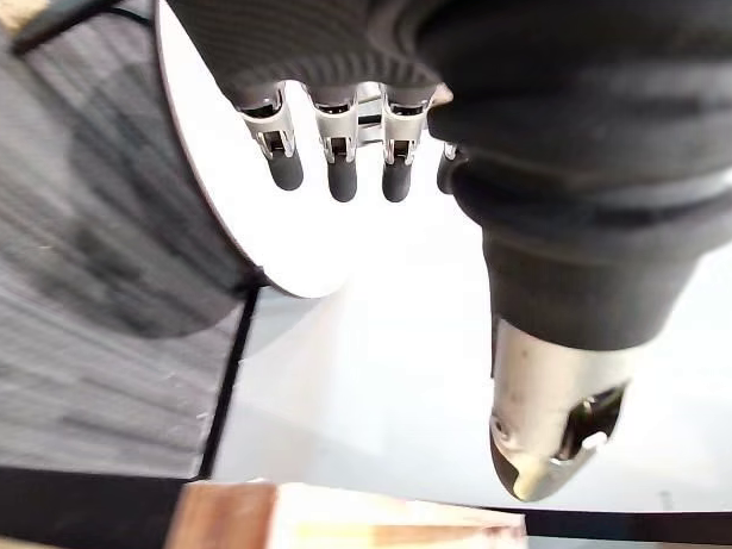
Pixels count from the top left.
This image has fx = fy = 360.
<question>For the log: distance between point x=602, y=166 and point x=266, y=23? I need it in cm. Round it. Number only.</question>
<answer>6</answer>
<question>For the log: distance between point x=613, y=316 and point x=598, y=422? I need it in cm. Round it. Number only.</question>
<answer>4</answer>
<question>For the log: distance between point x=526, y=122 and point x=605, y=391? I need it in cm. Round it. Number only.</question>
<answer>6</answer>
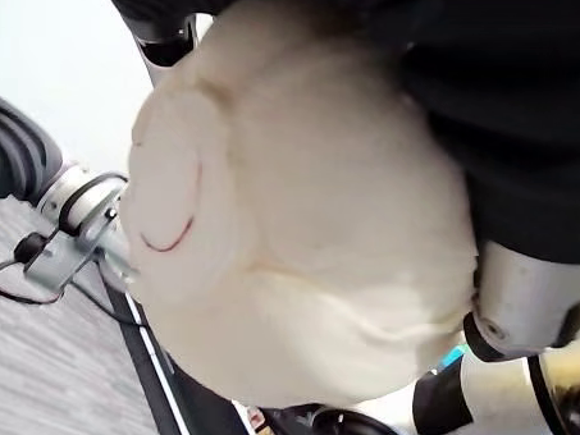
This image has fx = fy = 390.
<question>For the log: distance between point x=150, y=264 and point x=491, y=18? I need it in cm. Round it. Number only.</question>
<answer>8</answer>
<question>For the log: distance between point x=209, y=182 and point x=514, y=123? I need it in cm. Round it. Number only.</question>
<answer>5</answer>
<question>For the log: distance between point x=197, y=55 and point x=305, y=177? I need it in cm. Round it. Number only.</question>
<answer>3</answer>
